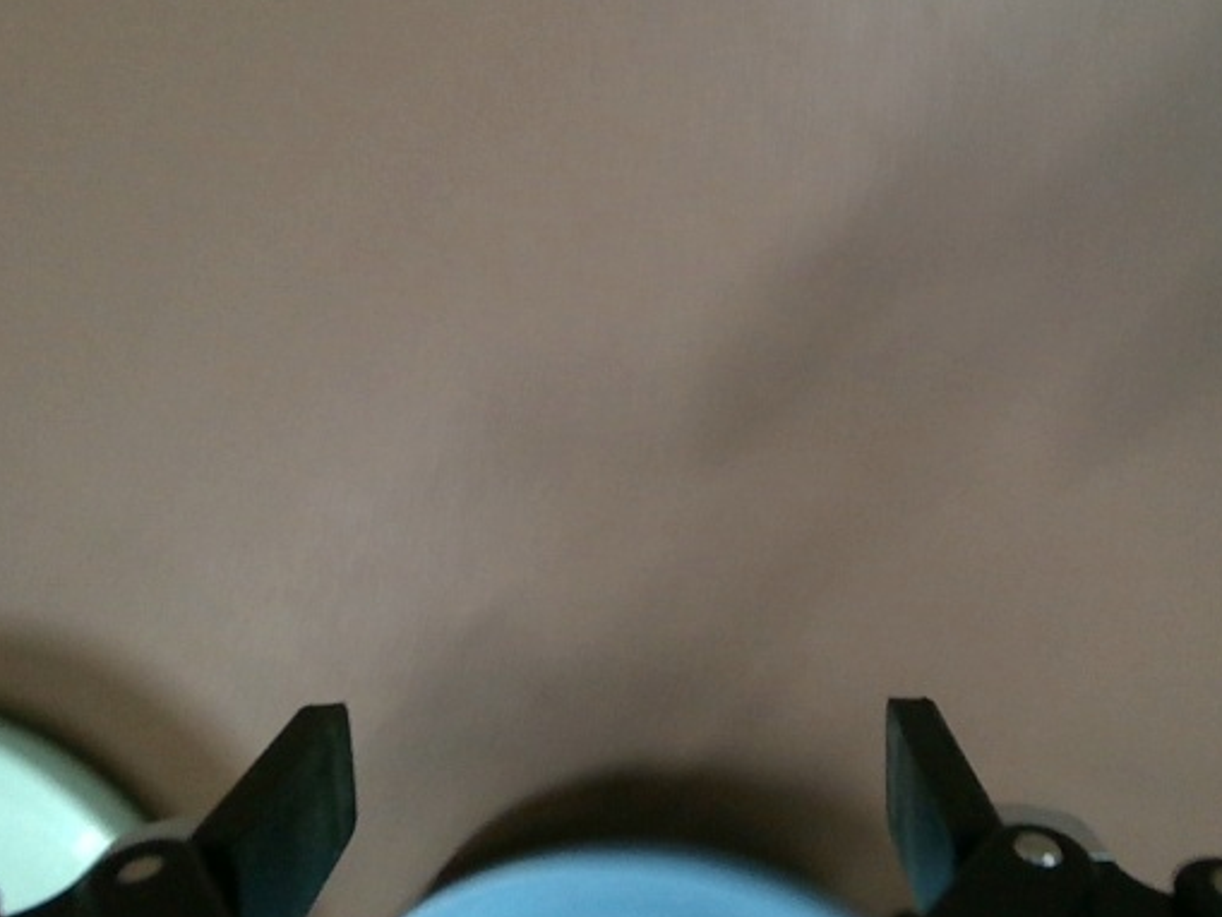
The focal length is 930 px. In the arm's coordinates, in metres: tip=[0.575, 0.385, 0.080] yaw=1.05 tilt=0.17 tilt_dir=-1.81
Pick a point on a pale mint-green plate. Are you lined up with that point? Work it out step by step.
Pale mint-green plate: pixel (8, 814)
Where the gripper would land: (688, 551)
Gap right in the image: about -0.207 m
Gap up in the image: about -0.088 m
Image right, in the arm's axes = (cos(yaw), sin(yaw)) = (cos(1.05), sin(1.05)) = (0.498, 0.867)
Image up, in the arm's axes = (-sin(yaw), cos(yaw)) = (-0.867, 0.498)
Move = gap right * image right + gap up * image up = -0.207 * (0.498, 0.867) + (-0.088) * (-0.867, 0.498) = (-0.027, -0.223) m
New position = tip + move = (0.575, 0.385) + (-0.027, -0.223) = (0.548, 0.162) m
Distance to move = sqrt((-0.027)^2 + (-0.223)^2) = 0.225 m
Lined up (within 0.02 m)? 0.225 >= 0.02, so no
